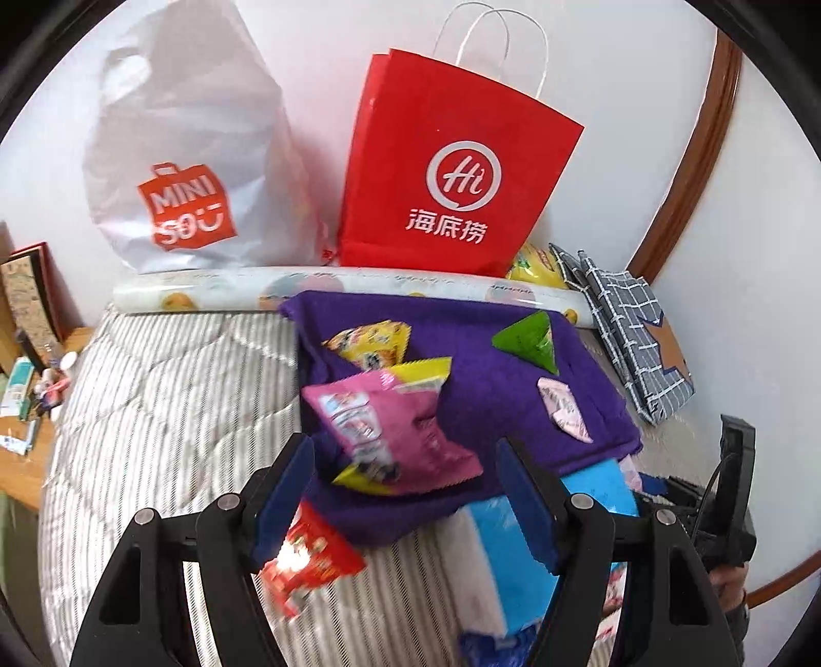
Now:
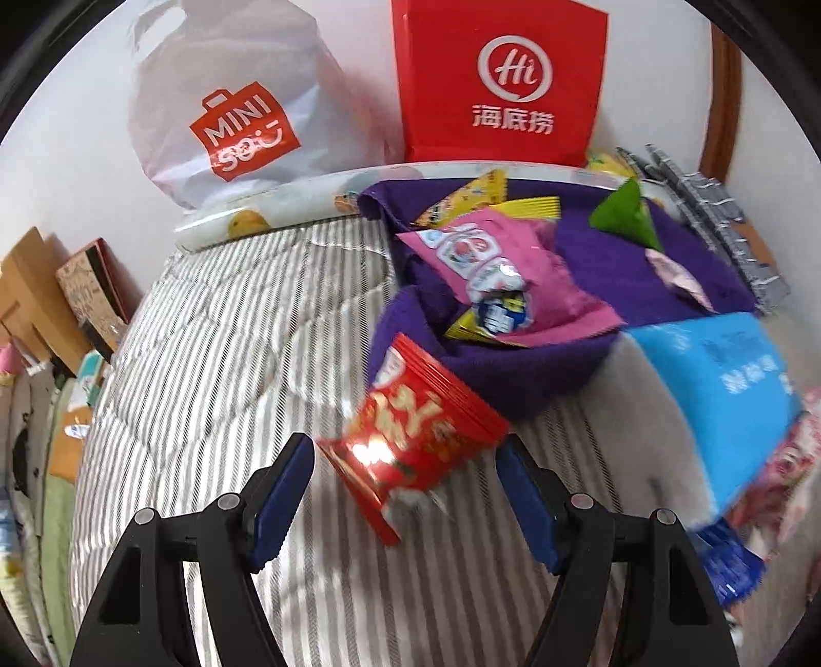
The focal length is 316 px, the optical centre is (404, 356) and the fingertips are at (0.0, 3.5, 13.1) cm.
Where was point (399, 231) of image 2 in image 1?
[308, 366]
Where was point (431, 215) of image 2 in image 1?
[341, 342]
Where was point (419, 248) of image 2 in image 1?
[318, 412]
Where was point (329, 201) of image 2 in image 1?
[254, 299]
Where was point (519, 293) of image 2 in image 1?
[390, 465]
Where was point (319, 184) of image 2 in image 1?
[247, 281]
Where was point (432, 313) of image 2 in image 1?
[324, 453]
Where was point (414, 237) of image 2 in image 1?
[316, 402]
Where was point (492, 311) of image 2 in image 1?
[369, 469]
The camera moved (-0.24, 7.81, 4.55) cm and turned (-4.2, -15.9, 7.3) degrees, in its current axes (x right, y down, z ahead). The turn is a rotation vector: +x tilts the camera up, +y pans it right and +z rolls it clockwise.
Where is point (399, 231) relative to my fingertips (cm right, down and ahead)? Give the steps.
In image 1: (308, 366)
Lens distortion: small
Without the rotation = (308, 366) rotated by (4.2, 15.9, -7.3) degrees = (399, 349)
Parallax in y = 349 - 231 = 118 px
Pixels from centre = 349 - 356 = -7 px
Depth = (focal length × move down - pixels from centre × move ahead) / parallax = (316 × 7.81 - (-7) × 4.55) / 118 = (2467.96 - (-31.85)) / 118 = 2499.81 / 118 = 21.2 cm
Right of the camera ≈ -0.3 cm
Down from the camera ≈ -8.9 cm
Offset = (right, down, depth) - fingertips = (-0.3, -8.9, 21.2) - (0.0, 3.5, 13.1) = (-0.3, -12.4, 8.1) cm
Would closing now pinch that exact spot? no
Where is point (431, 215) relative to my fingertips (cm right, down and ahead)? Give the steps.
In image 1: (341, 342)
Lens distortion: too large to triangulate
Depth by eye ≈ 22.3 cm
Right of the camera ≈ 2.0 cm
Down from the camera ≈ -10.7 cm
Offset = (right, down, depth) - fingertips = (2.0, -10.7, 22.3) - (0.0, 3.5, 13.1) = (2.0, -14.2, 9.2) cm
Would closing now pinch that exact spot? no
